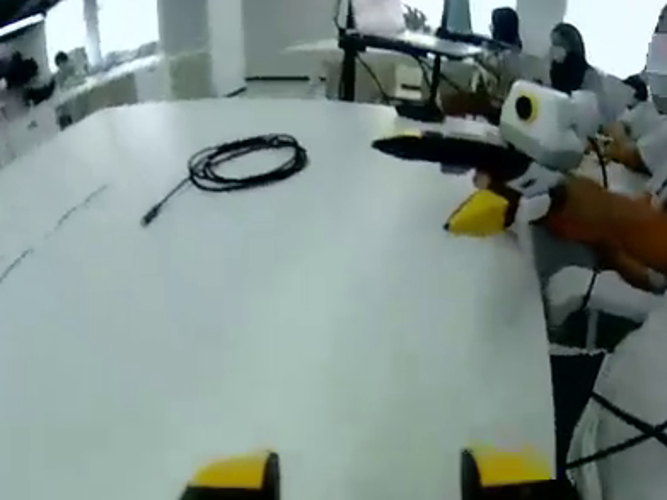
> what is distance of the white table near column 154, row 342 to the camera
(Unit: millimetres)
237 mm
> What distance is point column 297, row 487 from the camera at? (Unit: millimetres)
156 mm
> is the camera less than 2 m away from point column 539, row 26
no
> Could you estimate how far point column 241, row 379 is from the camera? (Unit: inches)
8.4 in
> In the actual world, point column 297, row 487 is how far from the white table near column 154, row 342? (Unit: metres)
0.150 m
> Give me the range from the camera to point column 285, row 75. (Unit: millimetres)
4858 mm
